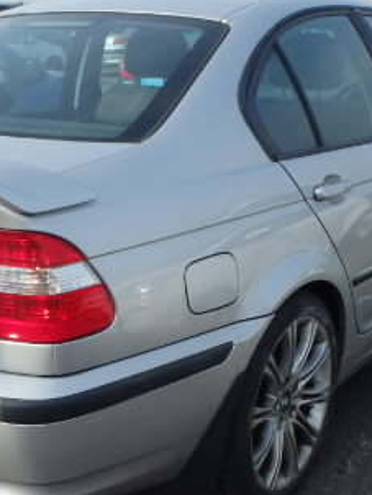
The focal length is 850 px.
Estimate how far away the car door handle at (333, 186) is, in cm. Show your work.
Edge pixels: (313, 188), (350, 188)
Actual size: about 10.0 cm
Size in the image = 350 - 313 = 37 px
Distance = focal length * actual size / size in the image = 850 * 10.0 / 37 = 229.7 cm
